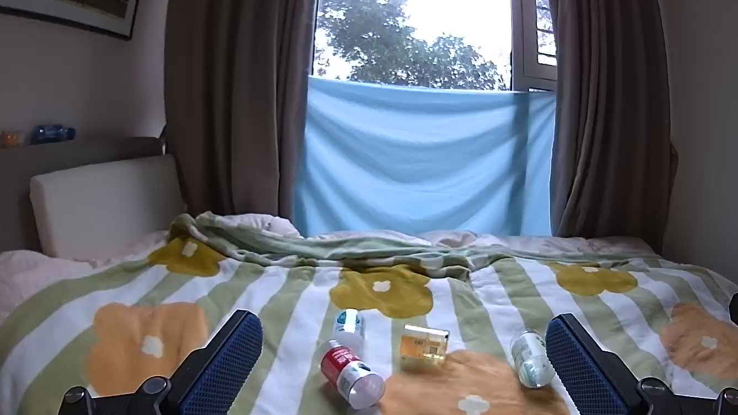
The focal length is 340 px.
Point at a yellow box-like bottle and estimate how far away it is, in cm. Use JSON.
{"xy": [425, 346], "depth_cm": 54.4}
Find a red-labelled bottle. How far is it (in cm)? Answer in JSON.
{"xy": [351, 372], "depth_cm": 43.4}
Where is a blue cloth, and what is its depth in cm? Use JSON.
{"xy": [422, 161], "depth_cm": 135.3}
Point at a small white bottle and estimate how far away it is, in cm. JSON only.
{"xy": [351, 324], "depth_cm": 57.4}
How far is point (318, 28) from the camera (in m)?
1.243
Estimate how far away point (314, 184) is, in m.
1.344
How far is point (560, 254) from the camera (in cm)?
105.9
